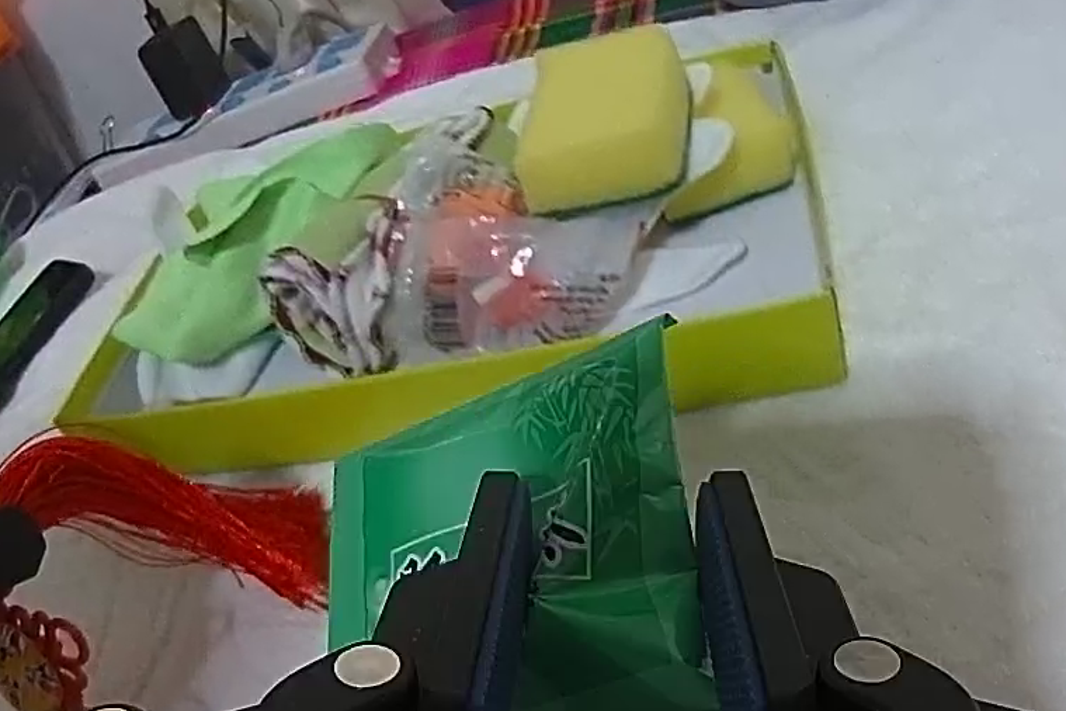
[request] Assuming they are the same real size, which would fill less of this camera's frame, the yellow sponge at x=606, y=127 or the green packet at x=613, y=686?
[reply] The yellow sponge
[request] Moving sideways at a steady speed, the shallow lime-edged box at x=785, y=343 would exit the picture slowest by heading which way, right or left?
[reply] Left
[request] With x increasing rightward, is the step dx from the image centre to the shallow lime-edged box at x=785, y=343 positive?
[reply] Yes
